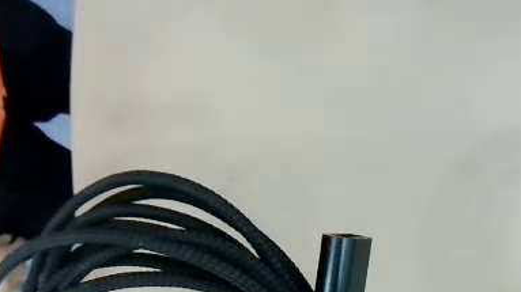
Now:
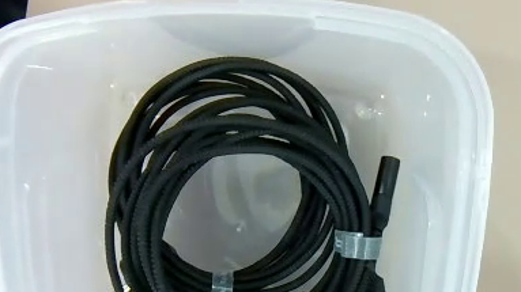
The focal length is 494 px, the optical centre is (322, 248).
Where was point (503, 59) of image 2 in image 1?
out of view
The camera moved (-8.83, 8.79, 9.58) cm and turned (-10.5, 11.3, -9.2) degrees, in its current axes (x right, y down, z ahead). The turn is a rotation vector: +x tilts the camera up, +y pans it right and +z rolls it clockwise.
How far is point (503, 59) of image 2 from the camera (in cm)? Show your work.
Same point in image 1: out of view, so can't triangulate
Depth ≈ 25.5 cm
